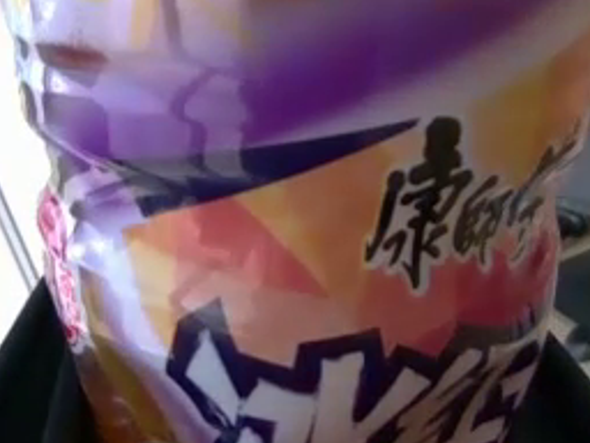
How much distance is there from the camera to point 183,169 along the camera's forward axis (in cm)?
6.6

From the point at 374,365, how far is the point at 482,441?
0.071ft

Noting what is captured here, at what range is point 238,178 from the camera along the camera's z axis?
64mm

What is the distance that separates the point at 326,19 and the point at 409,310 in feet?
0.089

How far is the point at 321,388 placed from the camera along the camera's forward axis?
7.2cm

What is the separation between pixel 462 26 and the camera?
0.065 m

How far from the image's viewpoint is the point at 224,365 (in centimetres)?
7.1

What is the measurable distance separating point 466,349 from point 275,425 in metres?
0.021

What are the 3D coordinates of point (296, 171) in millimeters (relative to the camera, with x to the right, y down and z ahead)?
(0, -4, 64)

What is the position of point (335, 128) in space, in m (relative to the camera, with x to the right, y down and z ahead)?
(0.003, -0.007, 0.063)

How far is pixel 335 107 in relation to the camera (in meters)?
0.062

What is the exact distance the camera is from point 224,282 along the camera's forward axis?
6.8 cm

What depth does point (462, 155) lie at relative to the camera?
68 millimetres

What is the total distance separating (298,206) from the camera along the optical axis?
65mm

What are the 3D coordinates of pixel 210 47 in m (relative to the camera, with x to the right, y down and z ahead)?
(-0.007, -0.014, 0.061)
